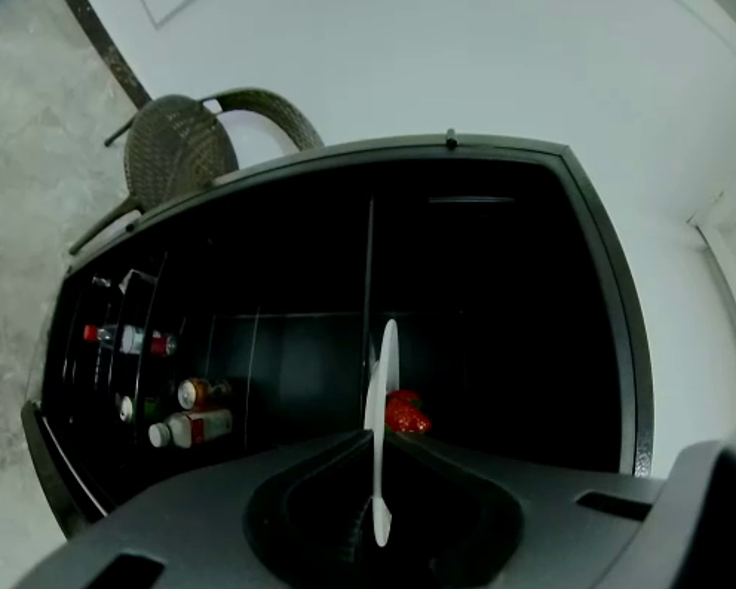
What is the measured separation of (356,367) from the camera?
405 mm

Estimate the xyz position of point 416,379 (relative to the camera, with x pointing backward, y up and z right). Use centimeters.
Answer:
(-38.0, -15.3, 8.8)

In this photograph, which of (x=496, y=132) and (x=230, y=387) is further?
(x=496, y=132)

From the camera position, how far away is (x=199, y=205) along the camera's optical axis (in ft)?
0.649

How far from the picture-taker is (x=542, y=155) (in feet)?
0.460

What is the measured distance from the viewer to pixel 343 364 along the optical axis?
411mm

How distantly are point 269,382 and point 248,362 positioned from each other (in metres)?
0.068

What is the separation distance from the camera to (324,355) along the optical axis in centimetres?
42.3

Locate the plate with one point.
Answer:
[382,392]

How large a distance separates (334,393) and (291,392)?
0.300 ft

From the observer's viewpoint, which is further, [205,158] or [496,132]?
[496,132]

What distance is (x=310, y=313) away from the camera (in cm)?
45.5

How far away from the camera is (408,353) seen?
1.301ft

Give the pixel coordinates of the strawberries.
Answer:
(408,413)

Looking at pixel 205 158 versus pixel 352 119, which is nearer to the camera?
pixel 205 158

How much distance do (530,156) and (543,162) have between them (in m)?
0.011

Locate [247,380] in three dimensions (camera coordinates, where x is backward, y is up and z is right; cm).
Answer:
(-42.8, -18.0, -26.4)

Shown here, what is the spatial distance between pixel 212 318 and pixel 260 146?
23.18 inches

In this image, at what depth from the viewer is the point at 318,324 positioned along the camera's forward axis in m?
0.445
